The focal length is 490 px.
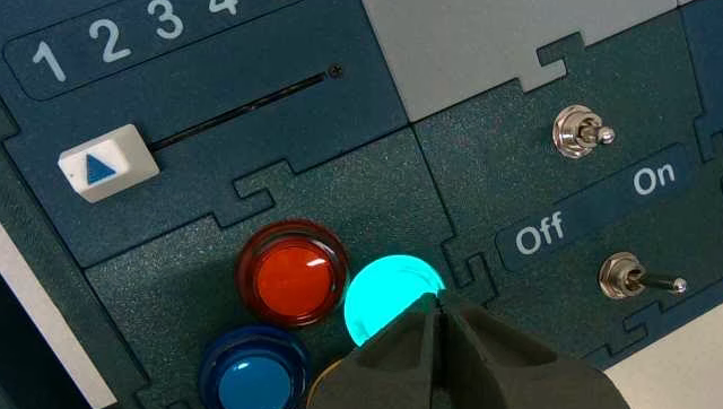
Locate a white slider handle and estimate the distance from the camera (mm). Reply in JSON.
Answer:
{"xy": [109, 164], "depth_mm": 122}

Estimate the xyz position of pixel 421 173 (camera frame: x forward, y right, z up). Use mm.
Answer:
(149, 19, 9)

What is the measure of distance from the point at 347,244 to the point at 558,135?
76mm

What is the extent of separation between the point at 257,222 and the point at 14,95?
66 mm

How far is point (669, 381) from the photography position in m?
0.273

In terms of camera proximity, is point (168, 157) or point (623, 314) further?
point (623, 314)

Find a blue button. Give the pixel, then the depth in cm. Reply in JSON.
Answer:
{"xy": [253, 375], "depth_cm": 14.1}

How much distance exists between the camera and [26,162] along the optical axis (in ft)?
0.435

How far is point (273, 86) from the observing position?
0.139 metres

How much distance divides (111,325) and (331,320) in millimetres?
62

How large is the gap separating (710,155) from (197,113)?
0.171m

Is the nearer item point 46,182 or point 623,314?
point 46,182

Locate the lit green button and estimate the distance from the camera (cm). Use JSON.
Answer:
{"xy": [384, 294], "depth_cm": 14.7}

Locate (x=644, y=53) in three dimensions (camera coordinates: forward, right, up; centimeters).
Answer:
(15.6, 9.4, 5.0)

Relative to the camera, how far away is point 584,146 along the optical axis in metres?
0.155

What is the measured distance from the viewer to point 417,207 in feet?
0.493

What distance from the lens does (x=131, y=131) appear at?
129 mm

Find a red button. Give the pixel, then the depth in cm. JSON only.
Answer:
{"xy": [292, 273], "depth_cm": 13.9}

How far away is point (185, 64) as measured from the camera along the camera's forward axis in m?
0.135

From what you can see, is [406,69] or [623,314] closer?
[406,69]

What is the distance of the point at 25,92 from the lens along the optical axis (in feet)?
0.429
